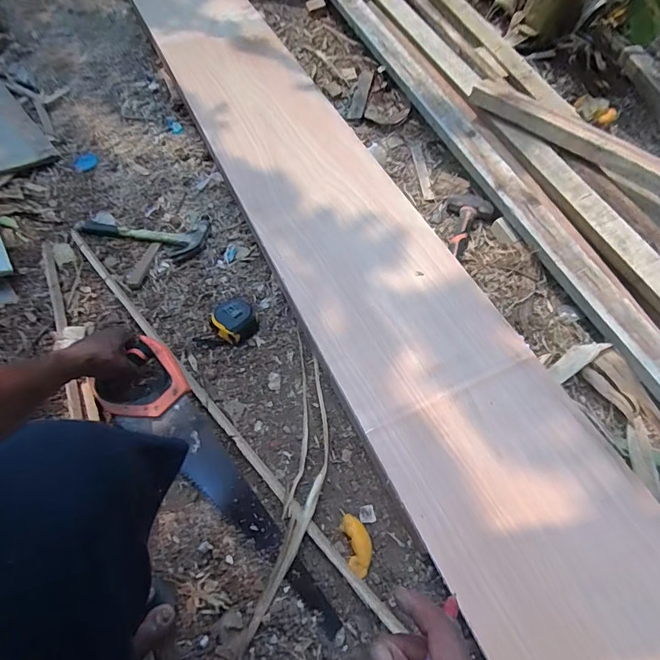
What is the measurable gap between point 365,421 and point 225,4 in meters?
1.49

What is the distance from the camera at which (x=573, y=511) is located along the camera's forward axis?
61.6cm

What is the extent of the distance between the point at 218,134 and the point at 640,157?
0.90 m

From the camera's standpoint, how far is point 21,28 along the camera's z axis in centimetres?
146.7

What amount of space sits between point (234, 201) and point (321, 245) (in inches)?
10.63

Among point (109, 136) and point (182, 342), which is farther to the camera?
point (109, 136)

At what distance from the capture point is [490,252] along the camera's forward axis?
931mm

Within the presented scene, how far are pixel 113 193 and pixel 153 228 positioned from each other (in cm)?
16.4

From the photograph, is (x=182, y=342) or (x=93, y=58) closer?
(x=182, y=342)

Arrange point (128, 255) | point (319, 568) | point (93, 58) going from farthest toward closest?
point (93, 58) → point (128, 255) → point (319, 568)

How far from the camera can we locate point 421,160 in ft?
3.50

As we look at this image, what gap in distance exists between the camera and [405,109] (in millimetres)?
1140

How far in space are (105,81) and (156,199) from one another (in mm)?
545

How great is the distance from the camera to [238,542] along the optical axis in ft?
2.05

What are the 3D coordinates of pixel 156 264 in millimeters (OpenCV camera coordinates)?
(-357, -136, 904)

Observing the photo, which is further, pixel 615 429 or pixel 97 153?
pixel 97 153

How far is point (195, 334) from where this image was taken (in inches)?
32.04

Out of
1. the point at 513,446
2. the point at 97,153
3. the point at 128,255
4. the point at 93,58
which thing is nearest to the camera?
the point at 513,446

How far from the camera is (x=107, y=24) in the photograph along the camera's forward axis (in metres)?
1.46

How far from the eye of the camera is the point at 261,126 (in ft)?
3.43

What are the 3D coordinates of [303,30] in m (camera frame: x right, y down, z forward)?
(-0.082, -0.911, 1.336)

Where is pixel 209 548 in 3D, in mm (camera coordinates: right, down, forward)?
(-170, 310, 622)

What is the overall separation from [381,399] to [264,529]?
0.849 feet
